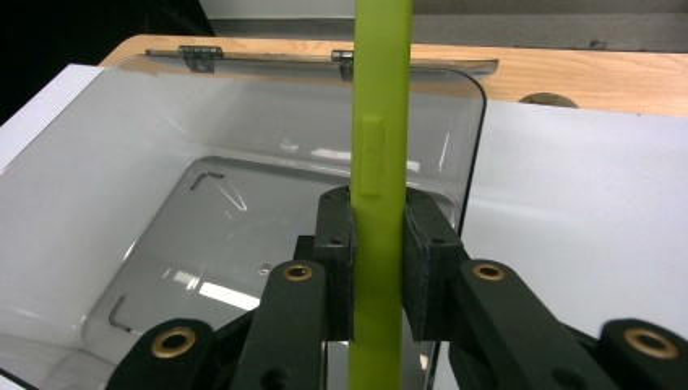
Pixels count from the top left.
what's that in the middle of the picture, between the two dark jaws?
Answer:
it's a long, flat yellow-green strip or bar of some kind.
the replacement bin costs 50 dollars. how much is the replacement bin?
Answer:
50 dollars
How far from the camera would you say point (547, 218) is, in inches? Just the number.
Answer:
8.4
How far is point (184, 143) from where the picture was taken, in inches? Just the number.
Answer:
11.4
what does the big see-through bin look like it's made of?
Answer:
clear plastic
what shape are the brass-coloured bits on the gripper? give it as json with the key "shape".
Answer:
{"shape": "ring"}
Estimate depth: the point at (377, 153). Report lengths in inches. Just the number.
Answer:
3.1
